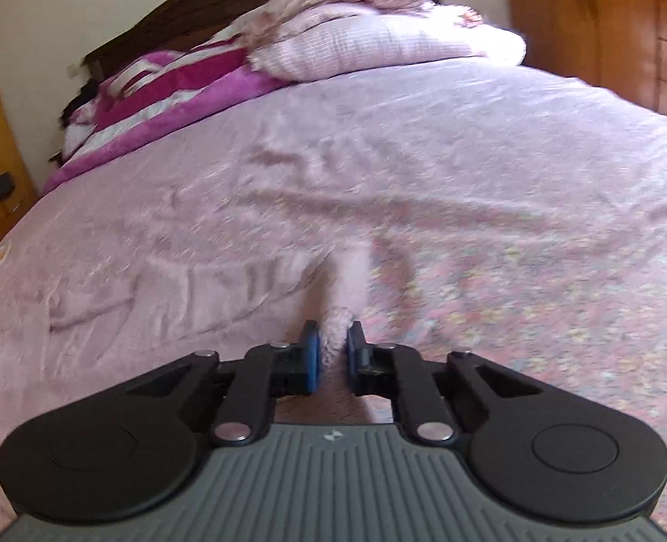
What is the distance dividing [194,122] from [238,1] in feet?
3.527

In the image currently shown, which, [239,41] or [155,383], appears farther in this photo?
[239,41]

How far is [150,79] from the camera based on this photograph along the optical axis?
1.229 m

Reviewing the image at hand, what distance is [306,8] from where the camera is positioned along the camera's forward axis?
914mm

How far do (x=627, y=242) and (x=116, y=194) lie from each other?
0.719 m

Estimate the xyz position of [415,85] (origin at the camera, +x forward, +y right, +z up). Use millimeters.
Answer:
(649, 179, 398)

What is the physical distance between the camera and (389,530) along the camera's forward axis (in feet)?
0.120

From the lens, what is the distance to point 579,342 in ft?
0.455

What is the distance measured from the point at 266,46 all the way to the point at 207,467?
1101mm

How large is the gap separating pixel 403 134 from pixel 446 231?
0.236 metres

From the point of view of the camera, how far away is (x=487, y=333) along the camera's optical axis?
16.1 centimetres

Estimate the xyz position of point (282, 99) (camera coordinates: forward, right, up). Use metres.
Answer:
(0.784, -0.129, 0.433)

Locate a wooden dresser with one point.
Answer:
(634, 41)

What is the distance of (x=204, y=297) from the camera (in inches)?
8.57

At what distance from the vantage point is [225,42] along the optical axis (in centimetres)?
130.4

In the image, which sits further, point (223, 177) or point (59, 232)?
point (59, 232)

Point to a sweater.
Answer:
(343, 324)

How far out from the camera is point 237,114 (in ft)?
2.546

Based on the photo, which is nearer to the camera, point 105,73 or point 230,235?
point 230,235
